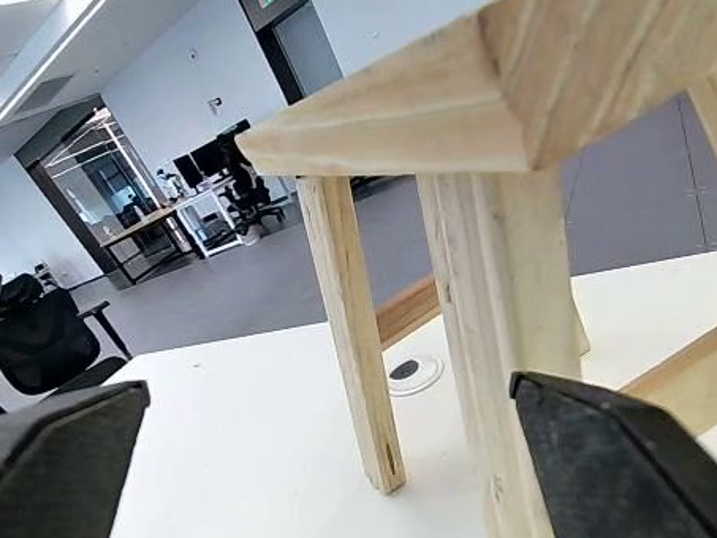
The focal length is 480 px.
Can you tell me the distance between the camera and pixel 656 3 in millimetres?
102

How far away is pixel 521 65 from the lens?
0.08m

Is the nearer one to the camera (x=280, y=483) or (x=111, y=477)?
(x=111, y=477)

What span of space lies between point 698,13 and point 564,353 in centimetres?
7.6

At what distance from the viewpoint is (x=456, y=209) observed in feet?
0.41

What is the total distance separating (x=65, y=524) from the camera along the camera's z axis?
6.5cm

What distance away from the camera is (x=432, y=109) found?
0.10m

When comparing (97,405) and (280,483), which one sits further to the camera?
(280,483)

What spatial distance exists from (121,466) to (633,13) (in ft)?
0.41

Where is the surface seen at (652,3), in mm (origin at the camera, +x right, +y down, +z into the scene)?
(55, -49, 101)

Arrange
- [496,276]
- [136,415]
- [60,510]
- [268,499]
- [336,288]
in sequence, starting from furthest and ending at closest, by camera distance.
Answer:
1. [268,499]
2. [336,288]
3. [496,276]
4. [136,415]
5. [60,510]

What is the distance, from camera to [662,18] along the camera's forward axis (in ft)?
0.34

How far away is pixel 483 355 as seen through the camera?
0.429 ft

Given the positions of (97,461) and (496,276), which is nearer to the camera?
(97,461)

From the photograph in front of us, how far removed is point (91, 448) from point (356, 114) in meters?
0.09

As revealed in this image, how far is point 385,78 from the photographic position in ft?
0.35

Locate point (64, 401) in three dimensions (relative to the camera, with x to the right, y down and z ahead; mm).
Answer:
(-48, 21, 75)

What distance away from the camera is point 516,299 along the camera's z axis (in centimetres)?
11.7

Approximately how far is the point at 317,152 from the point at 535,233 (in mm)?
88

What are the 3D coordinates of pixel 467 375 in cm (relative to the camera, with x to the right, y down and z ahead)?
(3.3, 3.3, 14.4)

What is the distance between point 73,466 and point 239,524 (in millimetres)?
352

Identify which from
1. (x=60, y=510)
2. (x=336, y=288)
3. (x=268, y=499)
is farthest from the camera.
(x=268, y=499)

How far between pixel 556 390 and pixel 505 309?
37mm
